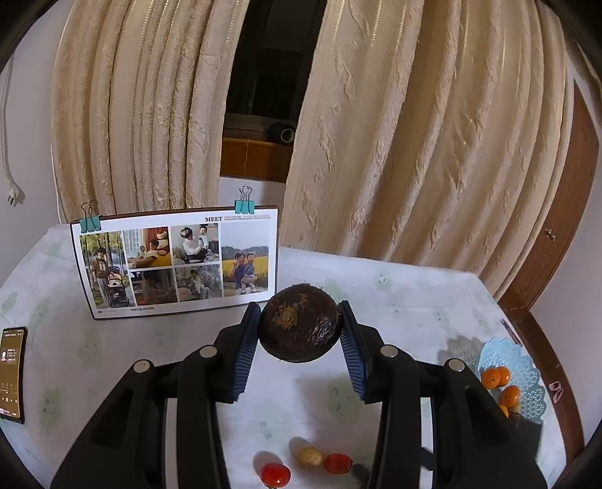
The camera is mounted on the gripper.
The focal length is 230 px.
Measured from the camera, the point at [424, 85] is 42.2 centimetres away.
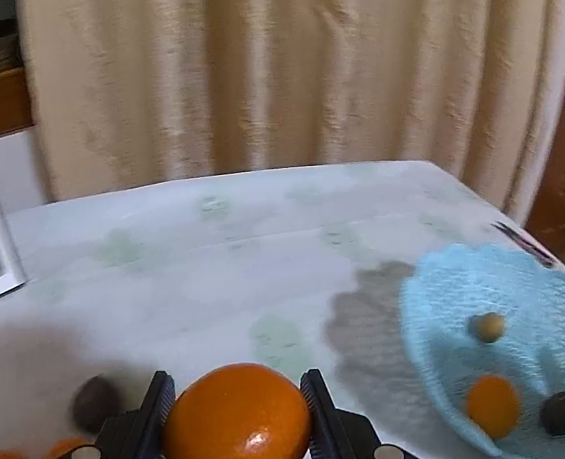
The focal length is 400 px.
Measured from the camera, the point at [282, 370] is 26.6 centimetres away.
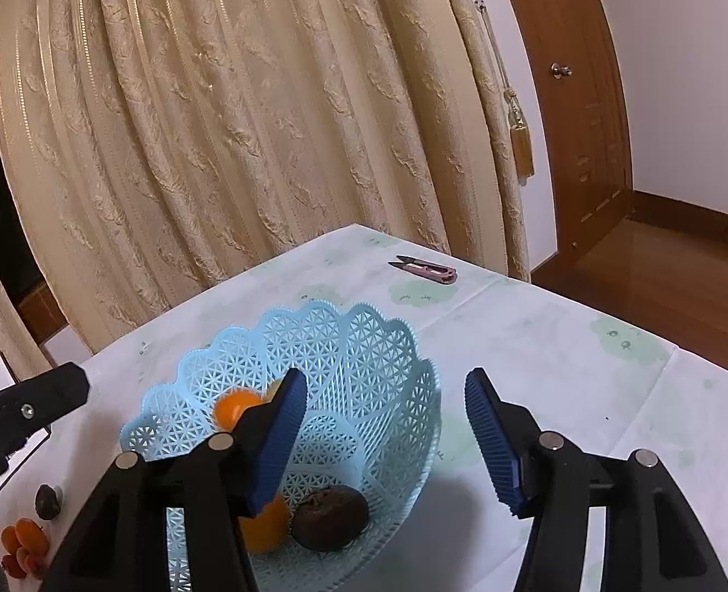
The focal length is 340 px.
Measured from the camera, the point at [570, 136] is 117.5 centimetres away.
